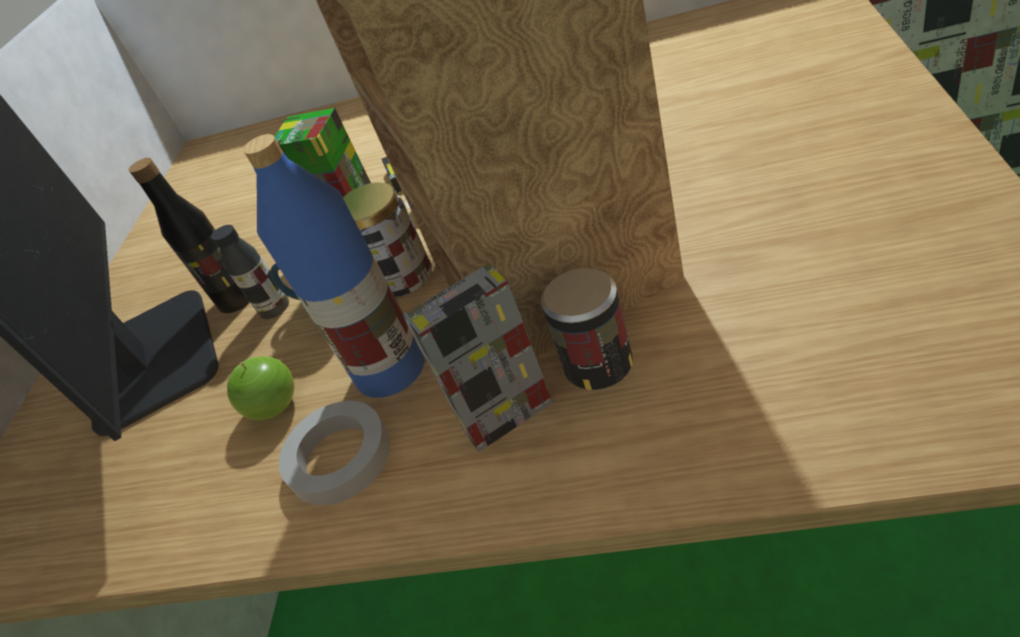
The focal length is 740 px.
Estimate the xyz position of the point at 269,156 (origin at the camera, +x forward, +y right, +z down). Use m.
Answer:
(0.654, -0.213, -0.144)

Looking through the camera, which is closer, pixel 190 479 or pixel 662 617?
pixel 190 479

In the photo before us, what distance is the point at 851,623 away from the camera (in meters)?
1.20

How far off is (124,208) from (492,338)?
932mm

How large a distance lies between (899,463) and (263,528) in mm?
600

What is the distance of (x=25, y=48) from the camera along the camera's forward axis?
1138 millimetres

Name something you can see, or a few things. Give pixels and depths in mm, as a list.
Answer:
- can (588, 328): 691 mm
- jar (390, 236): 889 mm

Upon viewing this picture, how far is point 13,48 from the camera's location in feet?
3.66

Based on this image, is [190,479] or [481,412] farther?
[190,479]

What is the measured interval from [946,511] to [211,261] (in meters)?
0.87

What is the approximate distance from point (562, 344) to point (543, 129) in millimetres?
206

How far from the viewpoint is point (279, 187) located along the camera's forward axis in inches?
26.23

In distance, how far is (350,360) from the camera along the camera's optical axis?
795mm

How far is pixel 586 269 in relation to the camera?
28.62 inches

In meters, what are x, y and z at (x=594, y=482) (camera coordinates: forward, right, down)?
(0.683, 0.079, 0.152)

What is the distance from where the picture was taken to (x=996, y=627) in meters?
1.14

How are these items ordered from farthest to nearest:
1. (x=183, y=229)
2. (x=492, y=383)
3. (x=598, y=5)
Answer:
(x=183, y=229), (x=492, y=383), (x=598, y=5)

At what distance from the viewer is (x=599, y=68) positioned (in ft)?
2.10
